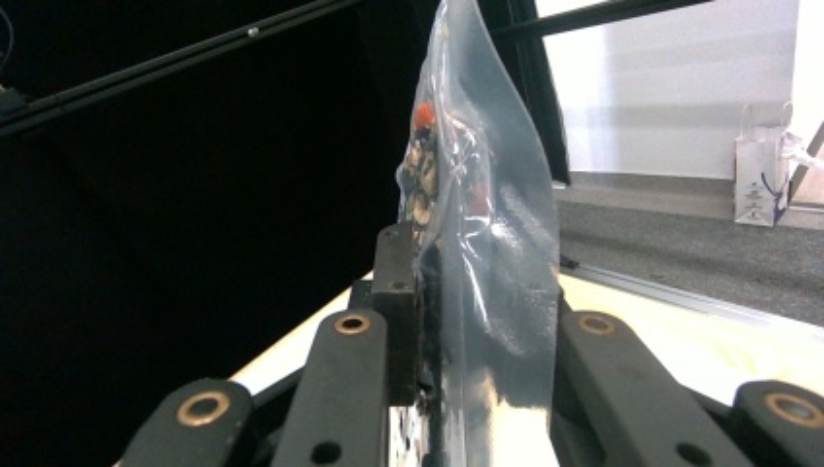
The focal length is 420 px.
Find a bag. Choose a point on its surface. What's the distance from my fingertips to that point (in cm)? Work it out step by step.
Where the fingertips would meet: at (444, 265), depth ≈ 11.2 cm
Bag: at (762, 172), depth ≈ 120.5 cm
Ahead = object depth − fingertip depth = 120.5 − 11.2 = 109.3 cm
Right of the fingertips ≈ 100.7 cm
Down from the fingertips ≈ -18.8 cm
Total distance = √(ahead² + right² + down²) = √(109.3² + 100.7² + (-18.8)²) = 149.8 cm
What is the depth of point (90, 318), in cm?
100.8
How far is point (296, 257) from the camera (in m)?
1.31
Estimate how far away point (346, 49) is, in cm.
126.0
